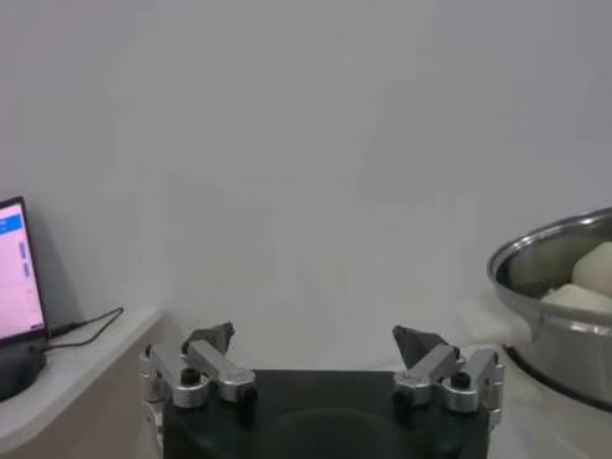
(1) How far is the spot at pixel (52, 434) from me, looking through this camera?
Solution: Approximately 78.0 cm.
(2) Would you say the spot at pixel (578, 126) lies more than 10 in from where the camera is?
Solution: Yes.
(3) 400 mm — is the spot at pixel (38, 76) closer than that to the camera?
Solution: No.
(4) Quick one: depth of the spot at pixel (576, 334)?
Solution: It's 29.0 cm away.
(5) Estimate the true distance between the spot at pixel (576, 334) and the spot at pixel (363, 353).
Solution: That's roughly 44.8 cm.
